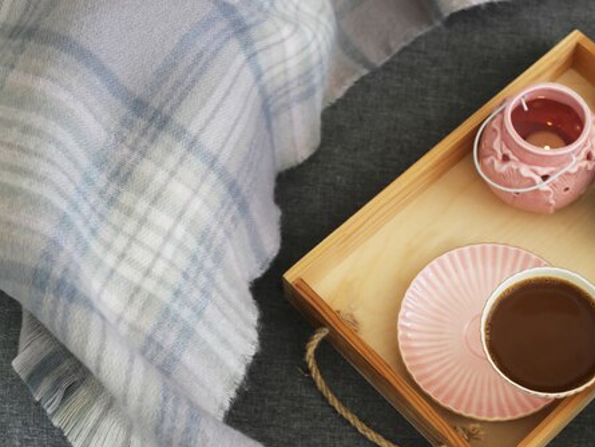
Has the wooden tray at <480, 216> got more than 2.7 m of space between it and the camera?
nope

